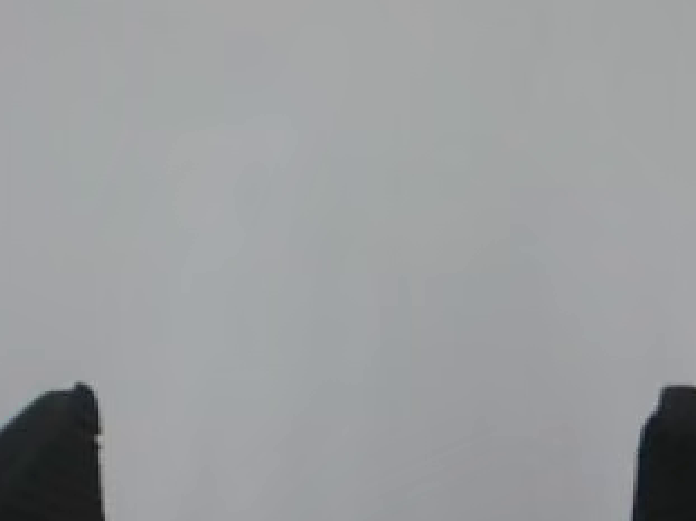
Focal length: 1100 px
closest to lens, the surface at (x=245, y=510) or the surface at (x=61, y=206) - the surface at (x=245, y=510)
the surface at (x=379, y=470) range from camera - 35cm
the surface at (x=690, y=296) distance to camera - 38cm
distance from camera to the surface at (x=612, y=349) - 37cm
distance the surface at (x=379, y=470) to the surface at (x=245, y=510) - 4cm
